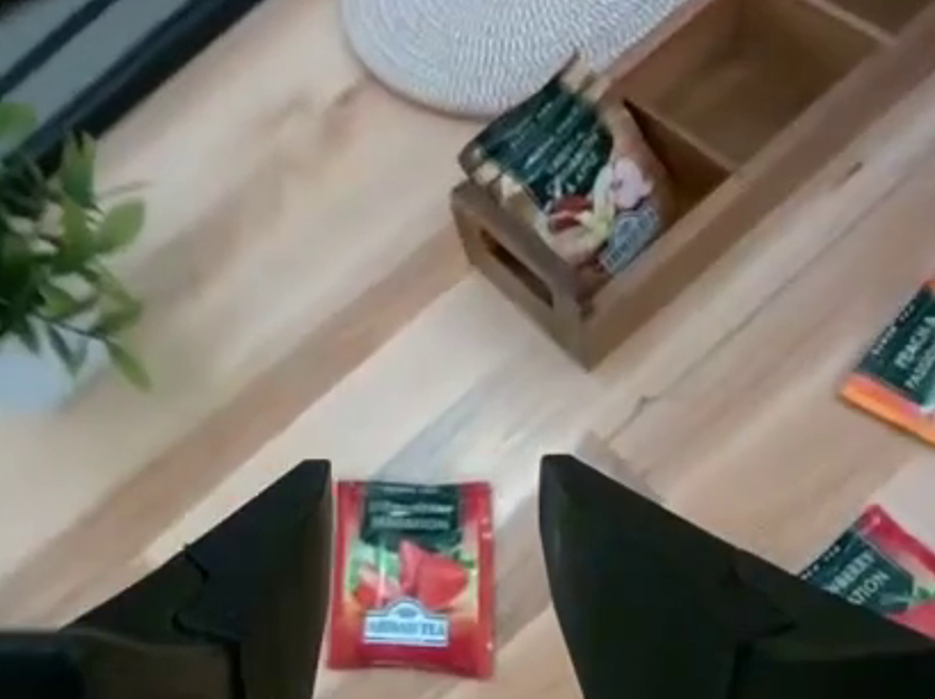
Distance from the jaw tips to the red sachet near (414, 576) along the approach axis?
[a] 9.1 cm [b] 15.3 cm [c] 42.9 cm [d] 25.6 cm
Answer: [b]
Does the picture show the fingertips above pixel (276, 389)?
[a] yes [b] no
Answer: [b]
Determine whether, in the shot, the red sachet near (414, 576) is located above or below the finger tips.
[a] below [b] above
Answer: [a]
